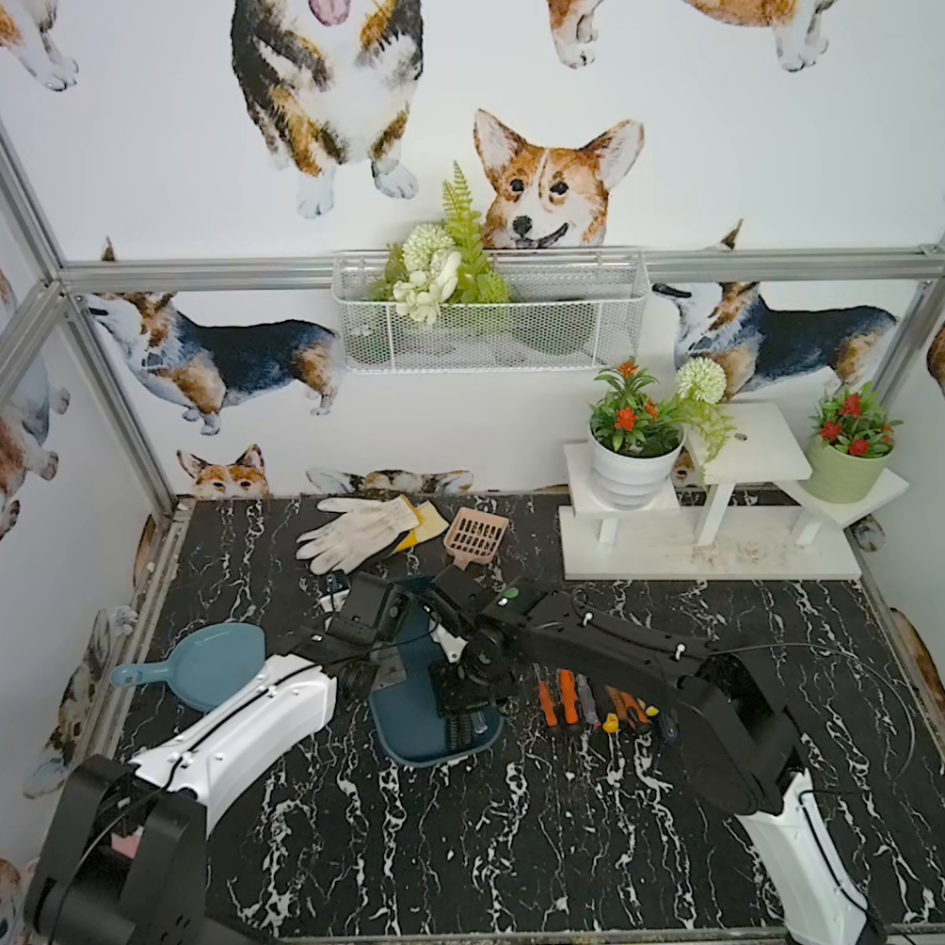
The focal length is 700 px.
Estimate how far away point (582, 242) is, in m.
0.943
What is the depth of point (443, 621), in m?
0.785
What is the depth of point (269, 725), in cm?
54.0
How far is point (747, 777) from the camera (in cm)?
55.1
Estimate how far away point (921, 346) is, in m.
1.032
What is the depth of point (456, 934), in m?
0.801
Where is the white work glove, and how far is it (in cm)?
(361, 526), 117.5 cm
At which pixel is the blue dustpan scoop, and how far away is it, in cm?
(198, 667), 103.7 cm
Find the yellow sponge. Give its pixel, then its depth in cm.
(430, 520), 118.7 cm
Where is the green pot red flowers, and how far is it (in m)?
(848, 450), 0.942 m
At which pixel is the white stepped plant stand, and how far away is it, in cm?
(743, 502), 123.6 cm
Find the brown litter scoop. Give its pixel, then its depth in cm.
(478, 537), 118.2 cm
